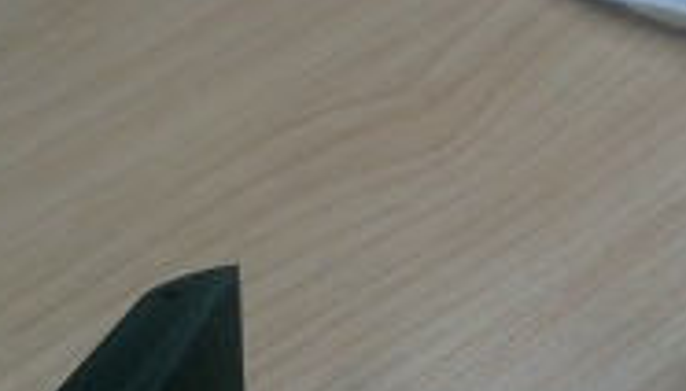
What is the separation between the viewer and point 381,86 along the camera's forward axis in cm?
20.0

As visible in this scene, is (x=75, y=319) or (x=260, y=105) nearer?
(x=75, y=319)

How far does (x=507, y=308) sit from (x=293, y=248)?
2.02 inches

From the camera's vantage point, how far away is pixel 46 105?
10.24 inches

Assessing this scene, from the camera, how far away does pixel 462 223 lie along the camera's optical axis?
0.517ft

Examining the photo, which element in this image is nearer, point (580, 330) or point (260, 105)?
point (580, 330)

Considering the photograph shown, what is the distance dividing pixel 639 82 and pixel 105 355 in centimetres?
12.8

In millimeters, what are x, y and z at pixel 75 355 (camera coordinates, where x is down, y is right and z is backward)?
(34, -57, -173)

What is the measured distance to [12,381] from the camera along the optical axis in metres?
0.176

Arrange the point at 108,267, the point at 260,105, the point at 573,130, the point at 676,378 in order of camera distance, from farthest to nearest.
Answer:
the point at 260,105
the point at 108,267
the point at 573,130
the point at 676,378

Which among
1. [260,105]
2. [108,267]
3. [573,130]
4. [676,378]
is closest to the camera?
[676,378]

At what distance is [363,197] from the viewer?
0.174m

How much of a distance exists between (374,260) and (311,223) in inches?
0.81

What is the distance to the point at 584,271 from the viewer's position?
0.138 meters

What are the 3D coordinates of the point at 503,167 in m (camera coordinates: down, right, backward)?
(-0.006, 0.033, -0.164)

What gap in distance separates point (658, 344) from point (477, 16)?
0.109 meters

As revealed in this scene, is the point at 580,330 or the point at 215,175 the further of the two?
the point at 215,175

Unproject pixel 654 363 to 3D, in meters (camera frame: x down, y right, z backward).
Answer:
(0.026, 0.049, -0.121)

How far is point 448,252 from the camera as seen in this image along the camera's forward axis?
0.154m

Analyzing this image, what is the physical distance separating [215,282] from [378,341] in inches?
2.14

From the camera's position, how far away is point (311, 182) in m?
0.184

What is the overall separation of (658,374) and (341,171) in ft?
0.285

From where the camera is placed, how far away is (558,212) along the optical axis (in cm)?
15.0
